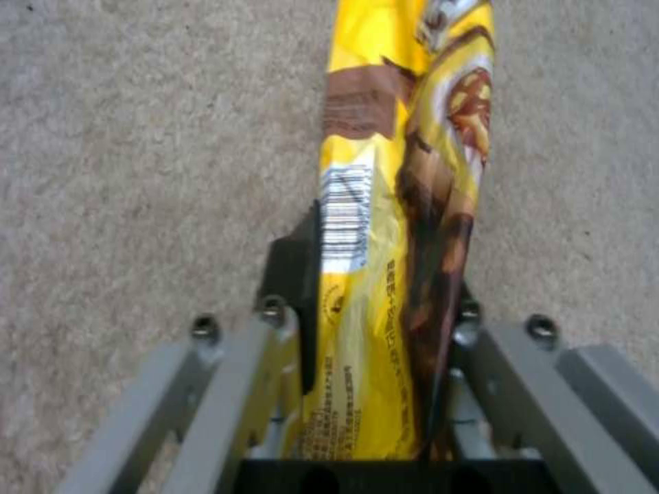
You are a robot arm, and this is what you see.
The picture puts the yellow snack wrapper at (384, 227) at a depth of 11 centimeters.
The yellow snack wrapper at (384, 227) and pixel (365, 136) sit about 3 centimeters from each other.
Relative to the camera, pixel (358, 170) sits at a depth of 12 centimeters.
